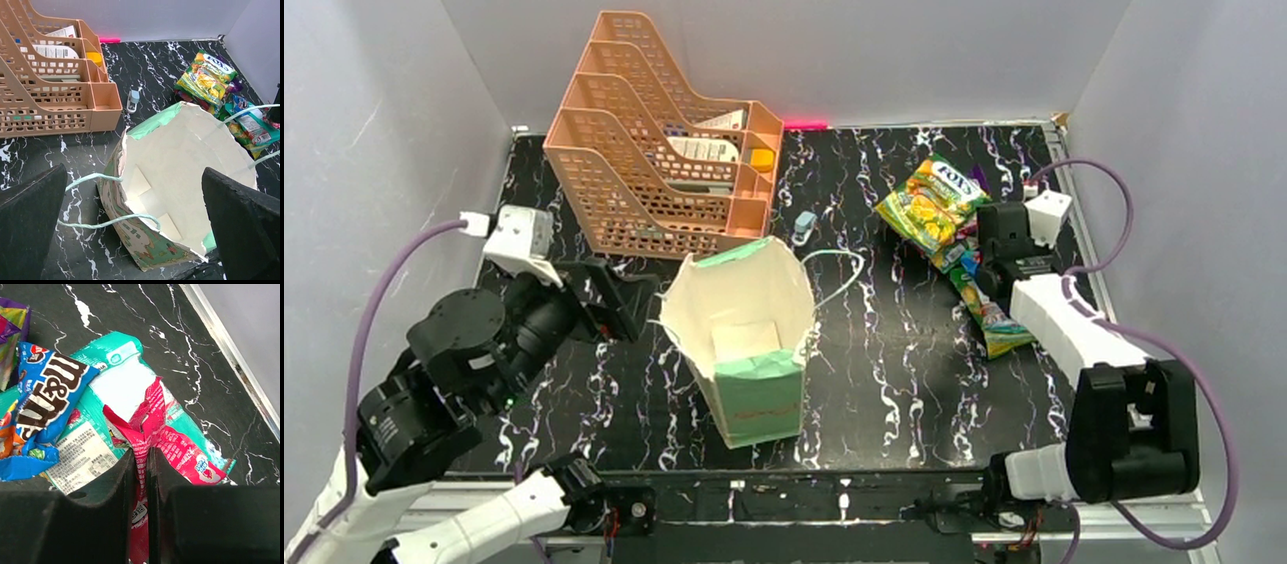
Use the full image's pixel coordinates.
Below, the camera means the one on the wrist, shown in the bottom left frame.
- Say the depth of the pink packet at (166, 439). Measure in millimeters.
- approx. 165 mm
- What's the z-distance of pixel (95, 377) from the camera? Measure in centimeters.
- approx. 19.1 cm
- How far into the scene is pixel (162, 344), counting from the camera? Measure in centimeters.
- approx. 25.3 cm
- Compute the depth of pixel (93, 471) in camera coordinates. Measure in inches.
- approx. 7.0 in
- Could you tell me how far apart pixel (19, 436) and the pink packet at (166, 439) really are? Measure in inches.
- approx. 3.9 in
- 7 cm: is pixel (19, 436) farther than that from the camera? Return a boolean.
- true
